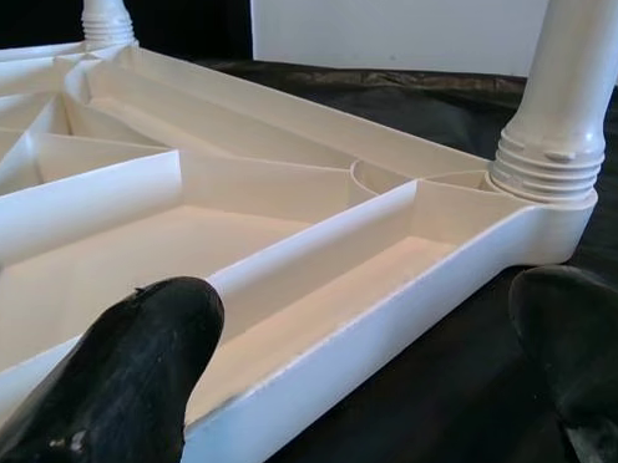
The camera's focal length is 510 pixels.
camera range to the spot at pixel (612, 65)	19 centimetres
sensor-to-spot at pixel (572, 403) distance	7 centimetres
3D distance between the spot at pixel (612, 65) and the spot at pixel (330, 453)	18 centimetres
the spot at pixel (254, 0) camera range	65 centimetres
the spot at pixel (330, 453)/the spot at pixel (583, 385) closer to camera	the spot at pixel (583, 385)
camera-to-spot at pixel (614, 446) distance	7 centimetres
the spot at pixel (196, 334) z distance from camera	9 centimetres
